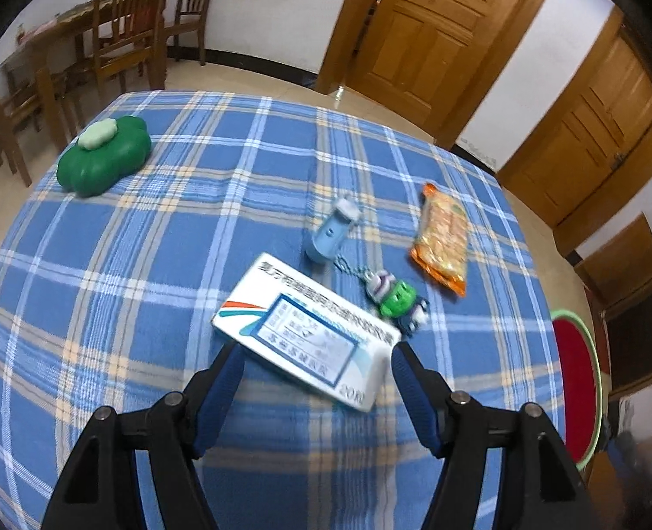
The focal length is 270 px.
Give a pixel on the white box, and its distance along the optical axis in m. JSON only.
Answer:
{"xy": [306, 332], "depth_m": 0.127}

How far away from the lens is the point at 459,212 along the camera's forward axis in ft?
0.71

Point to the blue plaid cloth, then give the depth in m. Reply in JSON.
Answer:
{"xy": [150, 258], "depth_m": 0.141}

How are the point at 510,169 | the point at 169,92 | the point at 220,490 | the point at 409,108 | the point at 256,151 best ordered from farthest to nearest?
the point at 409,108
the point at 510,169
the point at 169,92
the point at 256,151
the point at 220,490

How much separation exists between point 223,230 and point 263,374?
0.311 feet

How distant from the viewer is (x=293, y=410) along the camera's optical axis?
0.403 feet

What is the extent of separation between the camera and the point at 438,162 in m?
0.30

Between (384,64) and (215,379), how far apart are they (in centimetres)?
208.7

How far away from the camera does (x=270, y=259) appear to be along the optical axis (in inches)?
5.59

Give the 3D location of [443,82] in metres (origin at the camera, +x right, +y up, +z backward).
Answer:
(0.788, 1.229, -1.349)

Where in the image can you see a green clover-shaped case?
(105, 154)

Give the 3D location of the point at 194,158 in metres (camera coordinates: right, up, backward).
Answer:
(-0.110, 0.091, -0.193)

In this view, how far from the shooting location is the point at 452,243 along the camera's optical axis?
0.19 meters

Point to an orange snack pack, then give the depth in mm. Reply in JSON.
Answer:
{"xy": [443, 239], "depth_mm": 192}

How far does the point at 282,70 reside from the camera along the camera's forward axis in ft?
4.93

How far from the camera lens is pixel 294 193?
198mm

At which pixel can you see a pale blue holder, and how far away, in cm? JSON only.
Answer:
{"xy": [330, 237], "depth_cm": 17.7}

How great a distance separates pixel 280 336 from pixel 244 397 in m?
0.04

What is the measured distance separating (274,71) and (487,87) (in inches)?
55.81

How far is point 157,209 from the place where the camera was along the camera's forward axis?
0.523ft

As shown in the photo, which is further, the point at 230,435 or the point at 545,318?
the point at 545,318

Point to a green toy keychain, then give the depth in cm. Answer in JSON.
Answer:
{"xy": [395, 300], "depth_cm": 15.6}

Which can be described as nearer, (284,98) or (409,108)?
(284,98)
